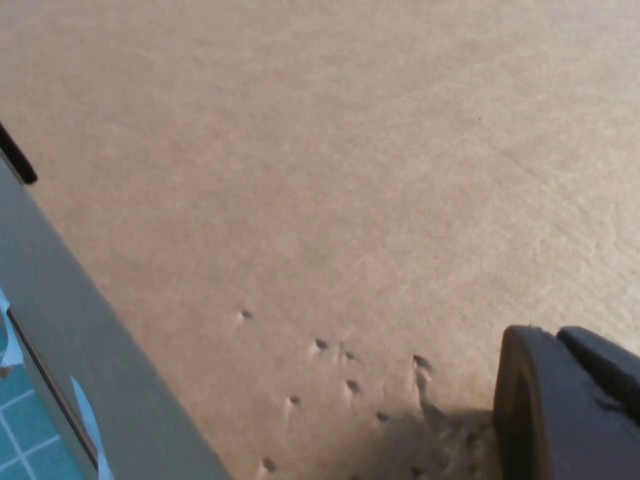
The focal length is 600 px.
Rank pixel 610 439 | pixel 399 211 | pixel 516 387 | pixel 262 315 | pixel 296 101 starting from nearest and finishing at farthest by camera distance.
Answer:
pixel 610 439
pixel 516 387
pixel 262 315
pixel 399 211
pixel 296 101

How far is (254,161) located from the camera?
0.527 ft

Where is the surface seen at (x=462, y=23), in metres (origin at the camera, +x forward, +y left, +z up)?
(0.222, -0.054, 0.082)

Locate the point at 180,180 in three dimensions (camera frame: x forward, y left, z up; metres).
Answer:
(0.152, 0.033, 0.017)

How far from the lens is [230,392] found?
11.7 cm

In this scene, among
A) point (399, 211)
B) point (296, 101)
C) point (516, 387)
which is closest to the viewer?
point (516, 387)

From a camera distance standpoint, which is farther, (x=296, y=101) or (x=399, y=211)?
(x=296, y=101)

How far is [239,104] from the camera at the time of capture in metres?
0.17

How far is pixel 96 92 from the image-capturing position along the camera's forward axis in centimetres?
17.1

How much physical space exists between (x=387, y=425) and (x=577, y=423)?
0.139 ft

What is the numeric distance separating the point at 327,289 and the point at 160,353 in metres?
0.04

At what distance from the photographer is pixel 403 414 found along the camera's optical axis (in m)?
0.12

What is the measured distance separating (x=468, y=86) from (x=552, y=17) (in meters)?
0.07

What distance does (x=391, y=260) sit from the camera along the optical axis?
0.475 feet

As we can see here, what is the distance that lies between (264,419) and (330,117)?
0.313ft

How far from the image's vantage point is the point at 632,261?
6.16 inches

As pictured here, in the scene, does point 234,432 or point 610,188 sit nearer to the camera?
point 234,432

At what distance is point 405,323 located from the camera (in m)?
0.13

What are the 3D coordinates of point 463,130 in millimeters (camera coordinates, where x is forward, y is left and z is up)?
(182, -45, 35)

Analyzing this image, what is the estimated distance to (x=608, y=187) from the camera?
0.571 feet

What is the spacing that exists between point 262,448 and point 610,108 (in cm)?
16.1

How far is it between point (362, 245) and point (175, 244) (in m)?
0.04

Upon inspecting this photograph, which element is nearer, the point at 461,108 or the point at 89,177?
the point at 89,177
